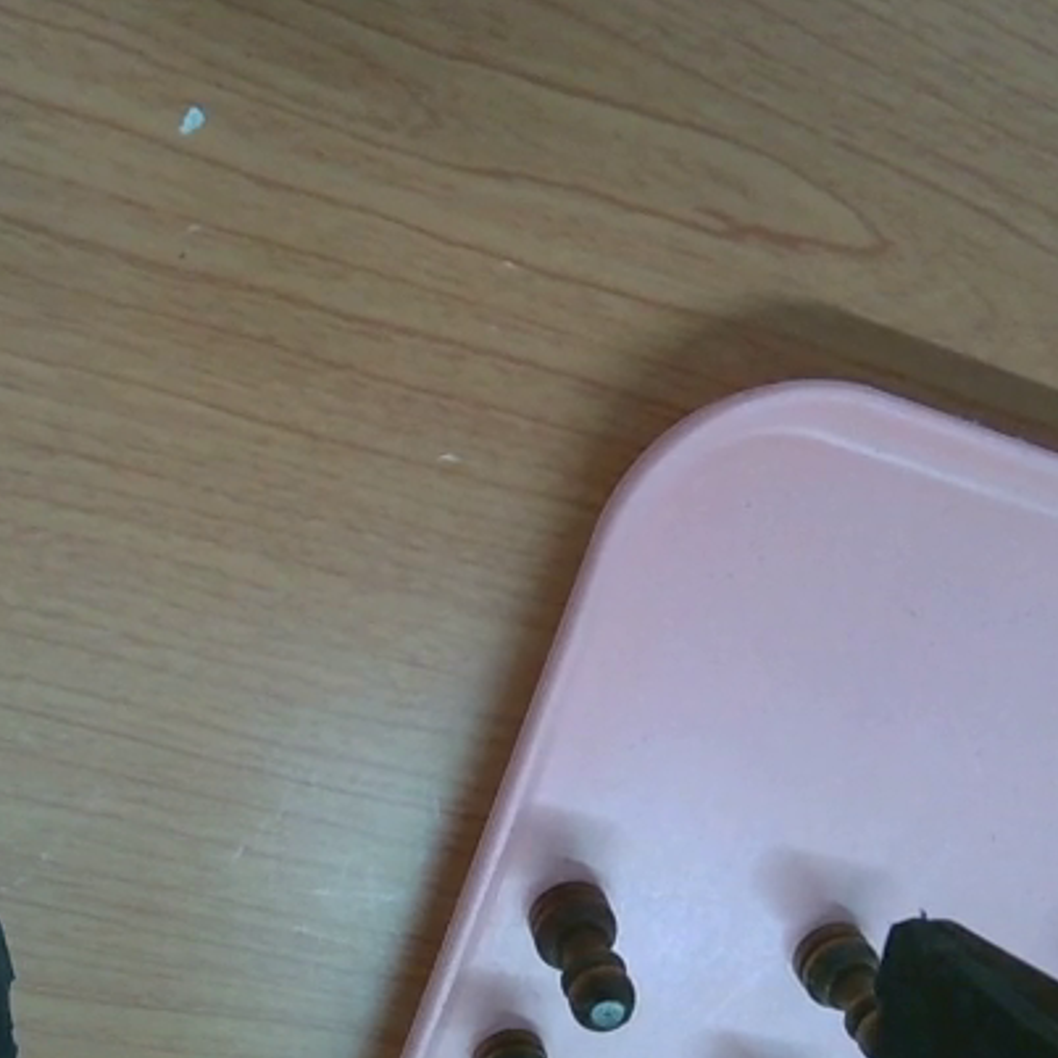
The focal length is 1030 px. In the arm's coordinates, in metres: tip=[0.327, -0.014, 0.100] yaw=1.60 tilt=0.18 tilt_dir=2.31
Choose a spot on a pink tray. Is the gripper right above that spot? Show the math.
Pink tray: pixel (896, 661)
Spot straight below the gripper: (376, 655)
Error right in the image ~ 0.095 m
Error up in the image ~ -0.006 m
Image right, in the arm's axes = (cos(yaw), sin(yaw)) = (cos(1.60), sin(1.60)) = (-0.029, 1.000)
Image up, in the arm's axes = (-sin(yaw), cos(yaw)) = (-1.000, -0.029)
Move = error right * image right + error up * image up = 0.095 * (-0.029, 1.000) + (-0.006) * (-1.000, -0.029) = (0.003, 0.095) m
Goal = tip + move = (0.327, -0.014) + (0.003, 0.095) = (0.330, 0.081) m
Length of the move = sqrt(0.003**2 + 0.095**2) = 0.095 m
Lined up (within 0.02 m)? 0.095 >= 0.02, so no
